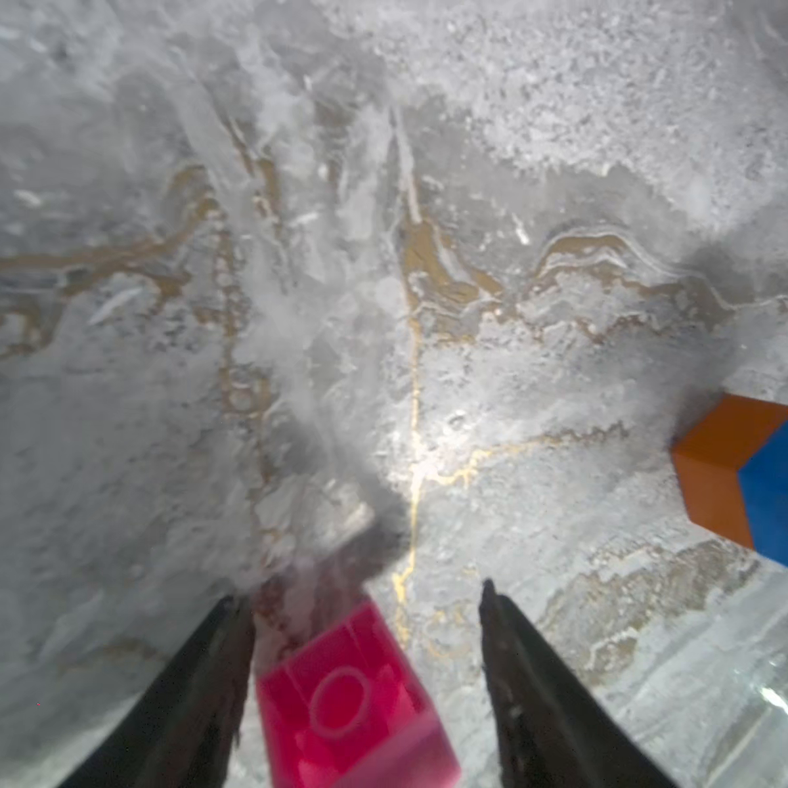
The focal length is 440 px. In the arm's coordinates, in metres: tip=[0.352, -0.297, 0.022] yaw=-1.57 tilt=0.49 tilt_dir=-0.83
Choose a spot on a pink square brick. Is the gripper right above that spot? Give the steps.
Pink square brick: at (352, 726)
Spot straight below the gripper: (367, 623)
Gap right in the picture ≈ -0.008 m
Gap up in the picture ≈ -0.010 m
Picture right, in the arm's axes = (cos(yaw), sin(yaw)) = (cos(-1.57), sin(-1.57)) = (0.001, -1.000)
Picture up, in the arm's axes = (-sin(yaw), cos(yaw)) = (1.000, 0.001)
Move = gap right × picture right + gap up × picture up = -0.008 × (0.001, -1.000) + (-0.010) × (1.000, 0.001) = (-0.010, 0.008) m
Goal = tip + move = (0.352, -0.297) + (-0.010, 0.008) = (0.342, -0.289) m
Length of the move = √((-0.010)² + 0.008²) = 0.013 m
Lined up (within 0.02 m)? 0.013 < 0.02, so yes
